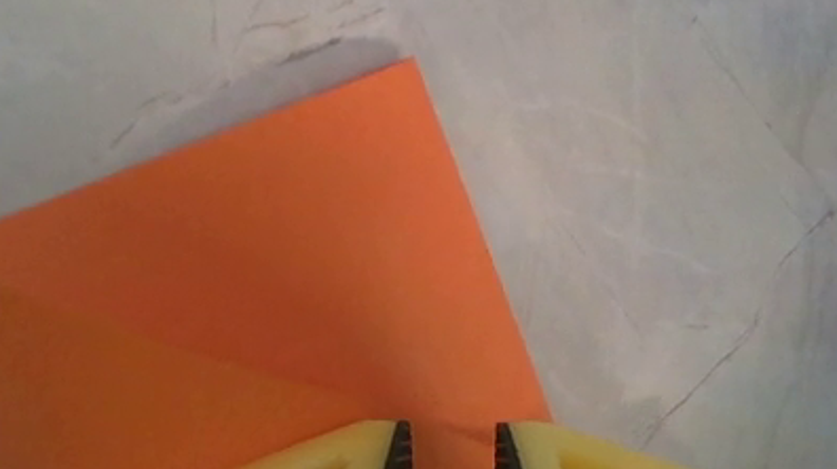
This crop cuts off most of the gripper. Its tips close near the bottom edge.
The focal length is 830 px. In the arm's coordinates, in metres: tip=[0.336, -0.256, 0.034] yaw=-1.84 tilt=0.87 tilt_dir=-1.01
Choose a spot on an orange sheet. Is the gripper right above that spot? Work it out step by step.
Orange sheet: pixel (277, 284)
Where the gripper would land: (426, 457)
Error right in the image ≈ -0.021 m
Error up in the image ≈ 0.020 m
Image right, in the arm's axes = (cos(yaw), sin(yaw)) = (cos(-1.84), sin(-1.84)) = (-0.266, -0.964)
Image up, in the arm's axes = (-sin(yaw), cos(yaw)) = (0.964, -0.266)
Move = error right · image right + error up · image up = -0.021 · (-0.266, -0.964) + 0.020 · (0.964, -0.266) = (0.025, 0.015) m
New position = tip + move = (0.336, -0.256) + (0.025, 0.015) = (0.361, -0.241) m
Length of the move = √(0.025² + 0.015²) = 0.029 m
Lined up (within 0.02 m)? 0.029 ≥ 0.02, so no
